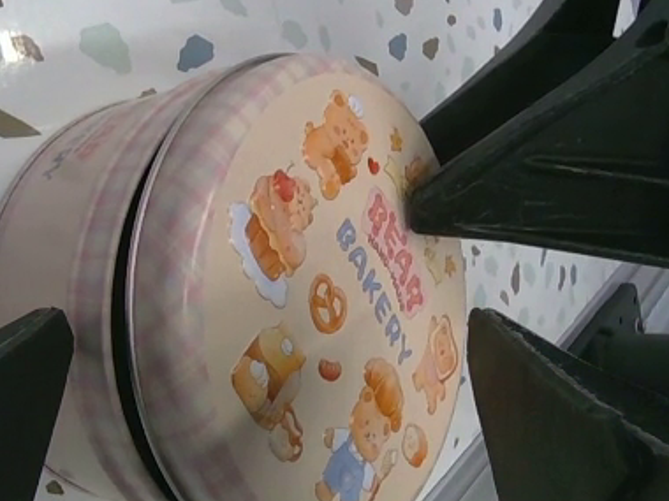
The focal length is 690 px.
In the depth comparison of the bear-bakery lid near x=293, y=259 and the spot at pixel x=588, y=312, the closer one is the bear-bakery lid near x=293, y=259.
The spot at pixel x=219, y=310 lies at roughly 14 cm from the camera.
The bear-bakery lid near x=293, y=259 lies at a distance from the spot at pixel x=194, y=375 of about 4 cm.
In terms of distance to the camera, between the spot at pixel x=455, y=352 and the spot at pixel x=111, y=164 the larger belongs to the spot at pixel x=455, y=352.
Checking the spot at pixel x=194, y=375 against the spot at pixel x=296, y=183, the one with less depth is the spot at pixel x=194, y=375.
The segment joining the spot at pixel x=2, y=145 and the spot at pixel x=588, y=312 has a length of 46 cm.
